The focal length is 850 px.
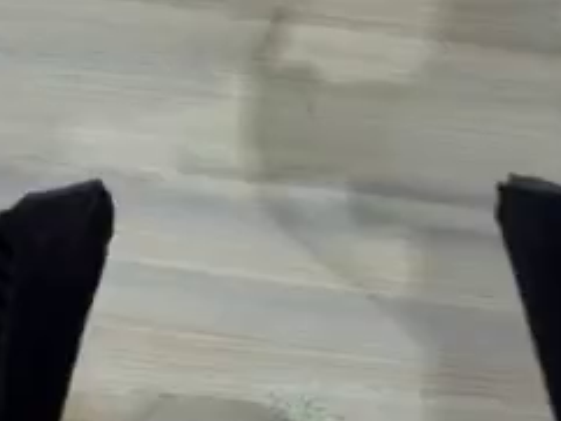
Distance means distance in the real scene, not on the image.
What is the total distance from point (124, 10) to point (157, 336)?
0.606ft

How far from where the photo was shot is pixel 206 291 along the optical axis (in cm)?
48.8

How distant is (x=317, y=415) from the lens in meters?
0.50

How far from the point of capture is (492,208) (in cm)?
46.7

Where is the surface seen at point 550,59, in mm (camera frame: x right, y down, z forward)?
(143, -81, 444)

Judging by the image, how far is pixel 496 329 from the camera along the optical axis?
0.48 m

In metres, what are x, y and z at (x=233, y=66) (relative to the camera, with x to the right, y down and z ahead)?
(-0.025, -0.078, 0.453)

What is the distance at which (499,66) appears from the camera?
1.466 ft

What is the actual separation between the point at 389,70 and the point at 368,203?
0.07m

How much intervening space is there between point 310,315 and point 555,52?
19.7 centimetres

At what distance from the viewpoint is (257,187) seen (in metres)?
0.47

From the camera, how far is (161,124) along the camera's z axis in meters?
0.46

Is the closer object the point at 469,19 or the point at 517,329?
the point at 469,19

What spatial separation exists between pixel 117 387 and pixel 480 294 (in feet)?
0.70

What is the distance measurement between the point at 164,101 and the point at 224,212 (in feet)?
0.23

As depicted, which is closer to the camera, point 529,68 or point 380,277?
point 529,68

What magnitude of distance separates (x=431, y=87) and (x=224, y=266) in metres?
0.15

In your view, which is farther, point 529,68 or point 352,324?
point 352,324

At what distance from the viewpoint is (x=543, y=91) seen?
449mm

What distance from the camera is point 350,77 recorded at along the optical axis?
0.45m

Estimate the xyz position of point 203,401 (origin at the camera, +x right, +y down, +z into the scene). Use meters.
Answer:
(-0.044, 0.110, 0.505)
